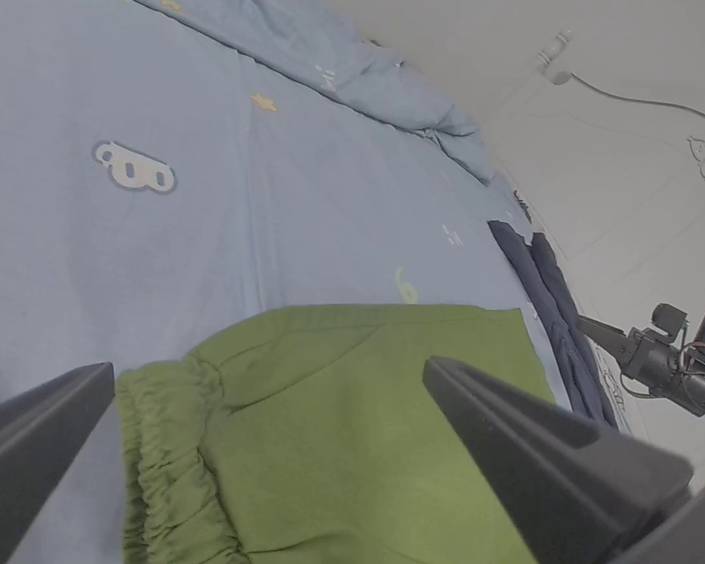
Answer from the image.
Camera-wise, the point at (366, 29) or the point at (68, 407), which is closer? The point at (68, 407) is the nearer one.
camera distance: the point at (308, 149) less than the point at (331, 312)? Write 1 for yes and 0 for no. 0
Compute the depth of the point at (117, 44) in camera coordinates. Depth: 186 millimetres.
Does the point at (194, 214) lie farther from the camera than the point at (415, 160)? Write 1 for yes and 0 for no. 0
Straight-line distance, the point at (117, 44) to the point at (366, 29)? They're about 1417 millimetres apart.
